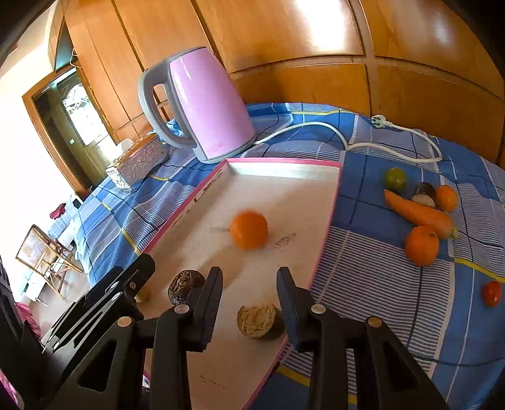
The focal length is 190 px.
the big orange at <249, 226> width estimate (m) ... 0.04
